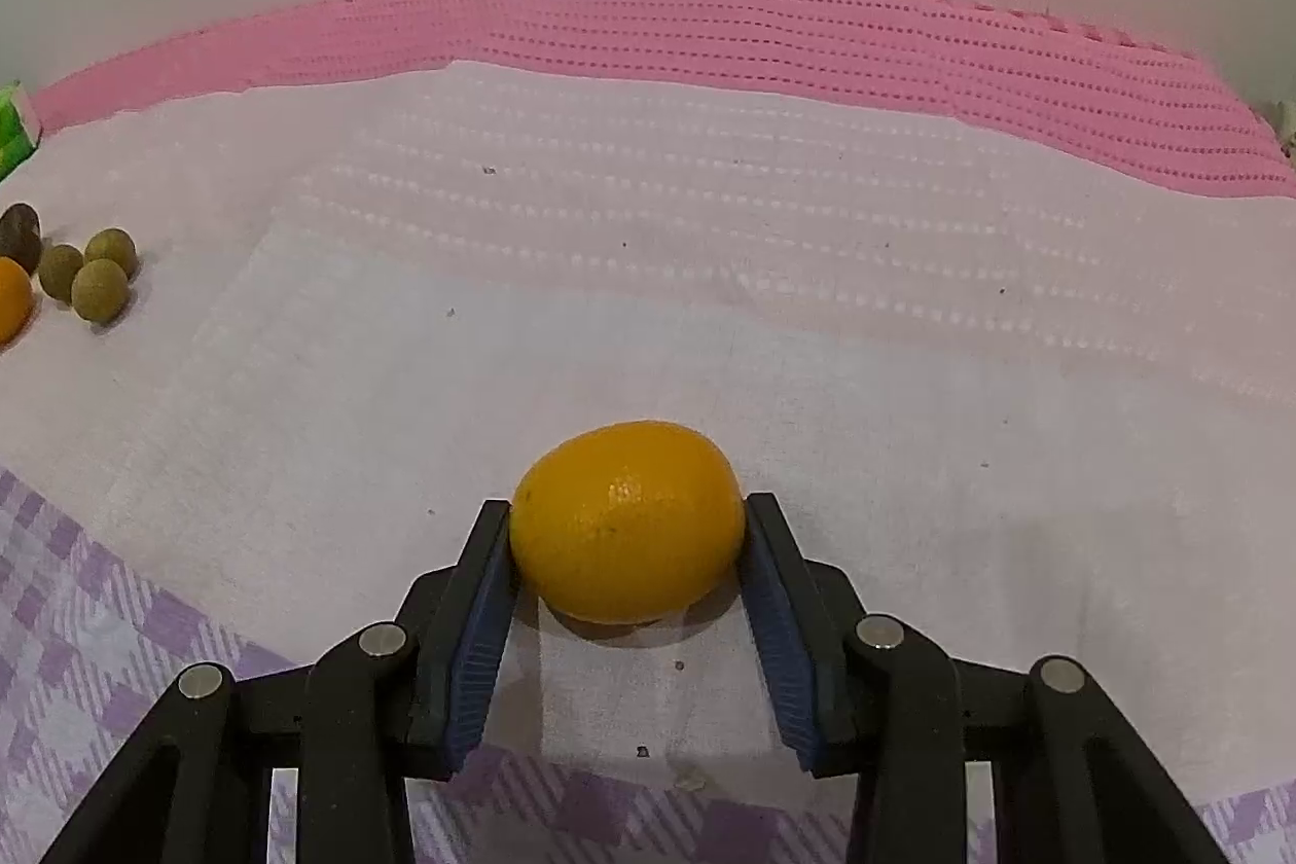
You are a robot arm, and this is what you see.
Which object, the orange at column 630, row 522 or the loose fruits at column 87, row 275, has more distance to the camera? The loose fruits.
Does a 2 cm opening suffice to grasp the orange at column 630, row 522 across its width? No.
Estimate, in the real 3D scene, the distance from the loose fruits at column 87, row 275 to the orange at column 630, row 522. 21.4 cm.
